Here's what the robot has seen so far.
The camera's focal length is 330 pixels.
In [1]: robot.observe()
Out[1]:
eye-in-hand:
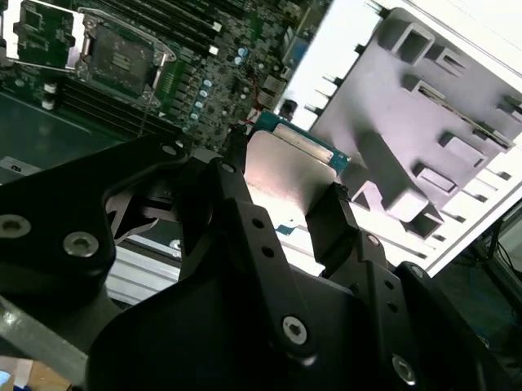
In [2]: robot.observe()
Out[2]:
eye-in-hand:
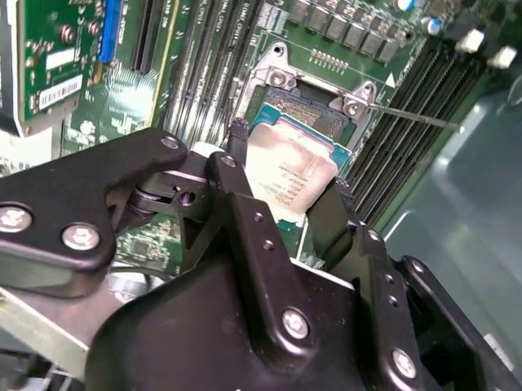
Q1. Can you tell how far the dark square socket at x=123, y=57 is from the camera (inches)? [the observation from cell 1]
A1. 13.3

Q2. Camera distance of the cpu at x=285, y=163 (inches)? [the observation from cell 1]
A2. 5.6

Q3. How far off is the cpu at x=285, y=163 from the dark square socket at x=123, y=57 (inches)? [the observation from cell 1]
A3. 11.1

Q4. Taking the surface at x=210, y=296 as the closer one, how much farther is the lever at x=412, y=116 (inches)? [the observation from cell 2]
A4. 4.9

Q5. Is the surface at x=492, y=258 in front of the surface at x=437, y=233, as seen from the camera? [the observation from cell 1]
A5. No.

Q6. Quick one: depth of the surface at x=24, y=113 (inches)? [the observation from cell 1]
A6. 14.1

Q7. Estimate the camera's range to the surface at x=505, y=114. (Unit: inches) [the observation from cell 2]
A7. 6.7

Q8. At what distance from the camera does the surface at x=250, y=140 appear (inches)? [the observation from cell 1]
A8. 5.4

